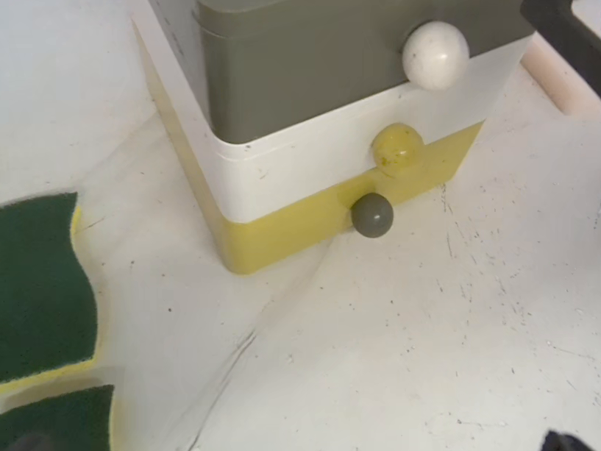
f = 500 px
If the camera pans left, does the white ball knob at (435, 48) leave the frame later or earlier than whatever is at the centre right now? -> earlier
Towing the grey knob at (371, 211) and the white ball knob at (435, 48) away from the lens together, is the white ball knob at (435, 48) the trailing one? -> yes
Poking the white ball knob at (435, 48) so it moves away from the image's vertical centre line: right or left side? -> left
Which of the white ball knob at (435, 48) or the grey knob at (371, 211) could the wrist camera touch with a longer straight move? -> the grey knob
